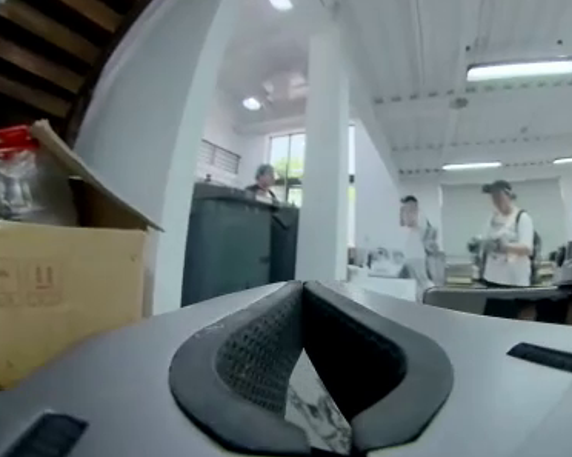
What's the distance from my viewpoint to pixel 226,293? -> ~1030 mm
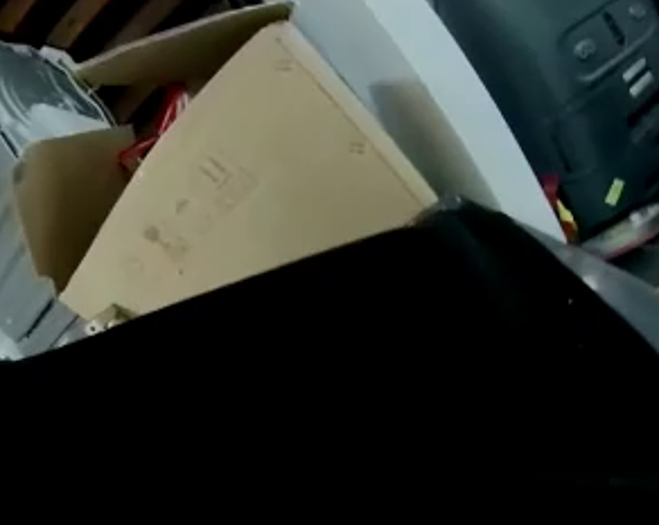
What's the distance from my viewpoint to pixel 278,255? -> ~442 mm
